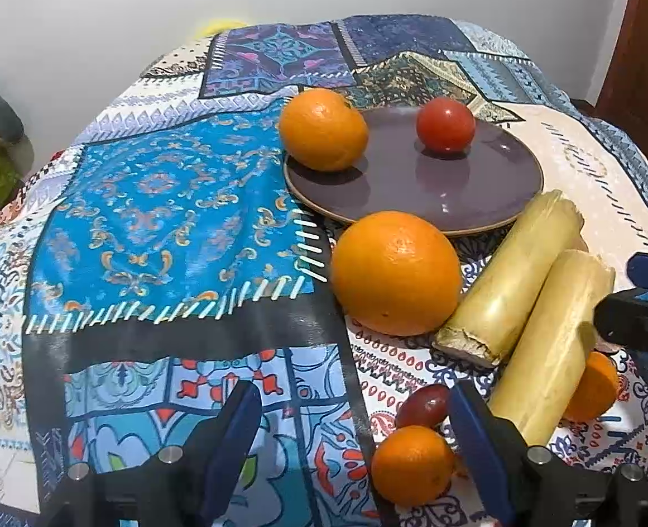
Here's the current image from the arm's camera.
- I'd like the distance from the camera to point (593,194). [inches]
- Approximately 9.2 in.
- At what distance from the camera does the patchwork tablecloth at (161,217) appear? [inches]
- Approximately 9.0 in.
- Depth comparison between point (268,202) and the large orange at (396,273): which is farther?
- Point (268,202).
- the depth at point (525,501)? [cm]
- Approximately 5.1 cm.
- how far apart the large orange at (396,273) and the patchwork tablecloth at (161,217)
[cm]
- Approximately 17.7 cm.
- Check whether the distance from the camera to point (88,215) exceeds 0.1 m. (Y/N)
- Y.
